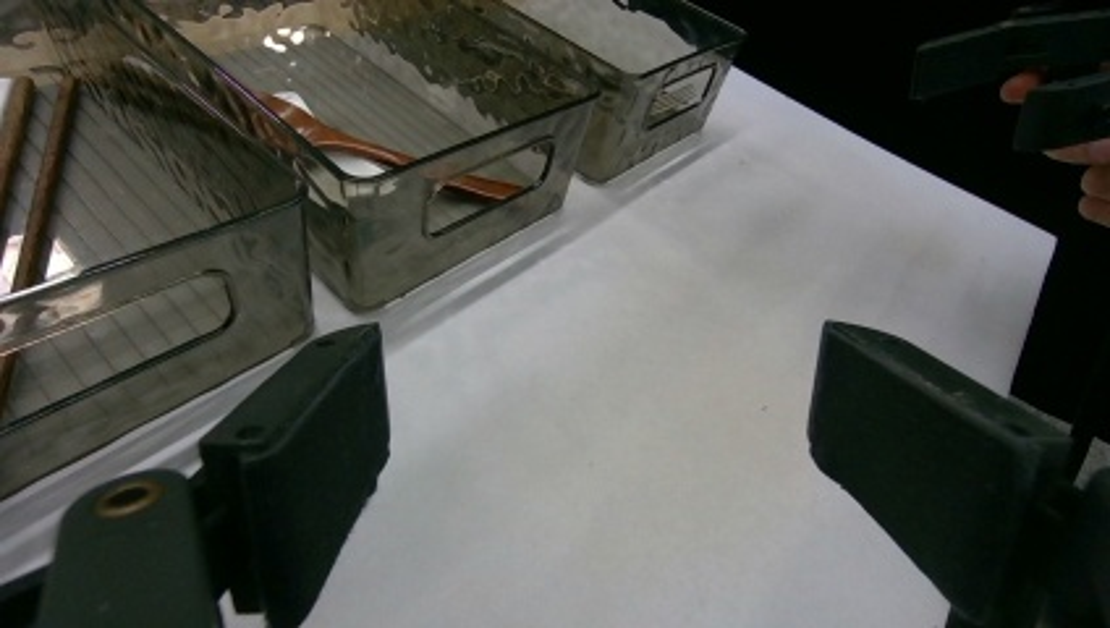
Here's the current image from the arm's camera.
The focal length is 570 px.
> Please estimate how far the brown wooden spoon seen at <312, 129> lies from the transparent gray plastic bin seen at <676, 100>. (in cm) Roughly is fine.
24 centimeters
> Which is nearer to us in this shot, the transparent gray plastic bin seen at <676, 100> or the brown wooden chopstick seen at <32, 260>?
the brown wooden chopstick
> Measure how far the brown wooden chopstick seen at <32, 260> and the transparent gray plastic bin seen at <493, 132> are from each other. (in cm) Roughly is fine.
20 centimeters
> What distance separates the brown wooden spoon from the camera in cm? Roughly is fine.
30 centimeters
